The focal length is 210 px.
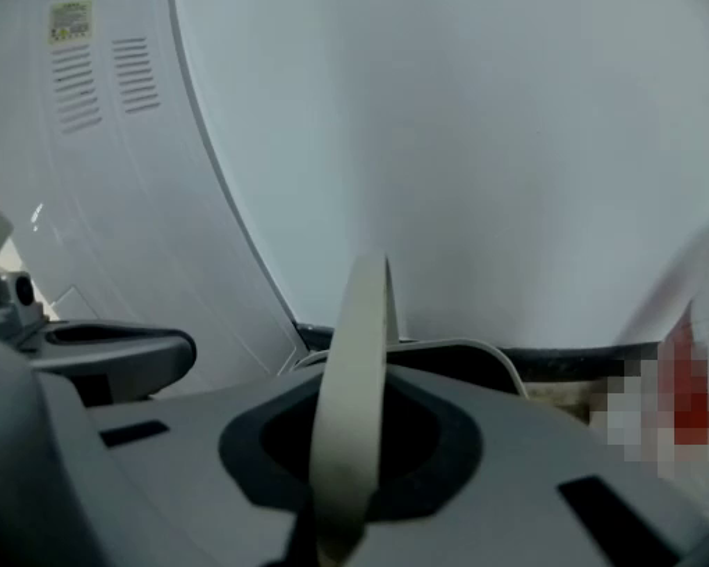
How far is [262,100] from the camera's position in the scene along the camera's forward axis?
181 millimetres

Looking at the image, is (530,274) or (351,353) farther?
(530,274)

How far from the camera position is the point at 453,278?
25.2cm

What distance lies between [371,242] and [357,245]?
0.069ft

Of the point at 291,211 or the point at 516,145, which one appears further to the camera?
the point at 291,211

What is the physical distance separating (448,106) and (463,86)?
2.2 cm

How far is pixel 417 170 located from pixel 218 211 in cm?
29.4

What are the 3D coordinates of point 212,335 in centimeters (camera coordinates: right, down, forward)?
(-22.7, 8.8, 29.8)

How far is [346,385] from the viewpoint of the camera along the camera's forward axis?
0.258ft

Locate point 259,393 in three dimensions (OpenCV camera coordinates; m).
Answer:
(-0.035, 0.042, 0.071)

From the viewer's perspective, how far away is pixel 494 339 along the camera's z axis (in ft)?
0.963

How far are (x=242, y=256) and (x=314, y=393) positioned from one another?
0.324 metres

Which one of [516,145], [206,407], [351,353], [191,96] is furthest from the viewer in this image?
[191,96]

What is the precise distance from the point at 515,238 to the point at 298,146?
26.6 cm

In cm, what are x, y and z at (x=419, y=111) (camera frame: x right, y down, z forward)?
(6.0, -15.3, 14.8)

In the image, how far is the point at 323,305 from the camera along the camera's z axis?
39.1cm

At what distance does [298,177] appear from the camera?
0.236m

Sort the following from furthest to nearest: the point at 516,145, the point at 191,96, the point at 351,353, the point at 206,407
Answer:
the point at 191,96 > the point at 516,145 > the point at 351,353 > the point at 206,407

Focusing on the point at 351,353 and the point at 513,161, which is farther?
the point at 513,161

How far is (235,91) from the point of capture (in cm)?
17.8

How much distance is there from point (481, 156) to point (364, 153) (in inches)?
4.53

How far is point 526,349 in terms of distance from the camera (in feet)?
0.920

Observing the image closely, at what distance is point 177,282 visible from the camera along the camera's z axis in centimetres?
24.1
